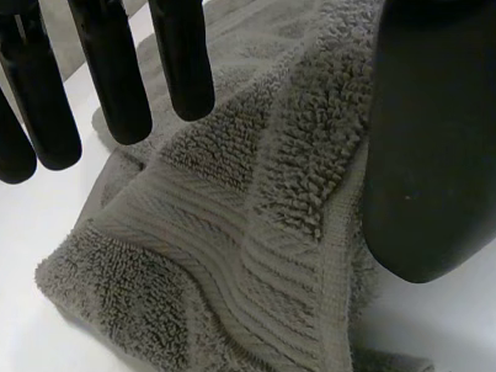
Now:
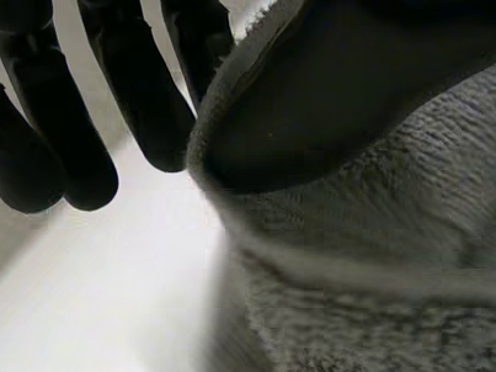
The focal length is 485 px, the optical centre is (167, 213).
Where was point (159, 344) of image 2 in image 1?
[26, 290]
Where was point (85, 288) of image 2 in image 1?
out of view
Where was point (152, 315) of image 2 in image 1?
[24, 267]
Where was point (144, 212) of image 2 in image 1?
[33, 178]
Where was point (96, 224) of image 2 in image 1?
out of view
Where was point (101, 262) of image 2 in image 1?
out of view
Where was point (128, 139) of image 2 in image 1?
hidden
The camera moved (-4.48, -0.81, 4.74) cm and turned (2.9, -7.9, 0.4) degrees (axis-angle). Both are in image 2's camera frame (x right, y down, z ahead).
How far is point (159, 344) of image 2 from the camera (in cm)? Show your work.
Same point in image 1: (26, 290)
Lens distortion: small
With the camera's turn undone = (26, 290) rotated by (-2.9, 7.9, -0.4) degrees = (96, 313)
Shift in x = 96 − 159 = -63 px
Pixels from centre = 96 − 167 = -71 px
Depth = (focal length × move right − pixels from centre × move ahead) / shift = (485 × (-4.48) − (-71) × 4.74) / (-63) = (-2172.8 − (-336.54)) / (-63) = -1836.26 / (-63) = 29.1 cm
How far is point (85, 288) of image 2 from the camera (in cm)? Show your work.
Same point in image 1: out of view, so can't triangulate
Estimated depth ≈ 42.3 cm
